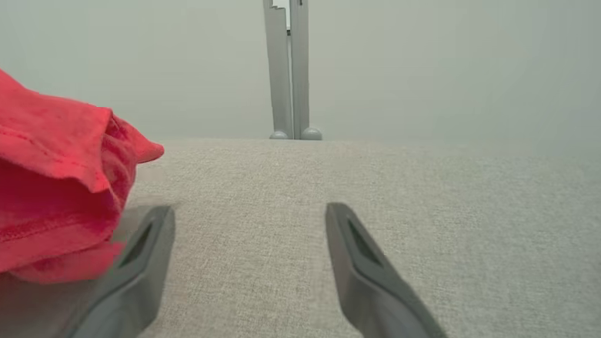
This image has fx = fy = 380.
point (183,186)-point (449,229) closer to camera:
Point (449,229).
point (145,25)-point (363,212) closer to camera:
Point (363,212).
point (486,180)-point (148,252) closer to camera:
Point (148,252).
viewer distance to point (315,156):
0.398 meters.
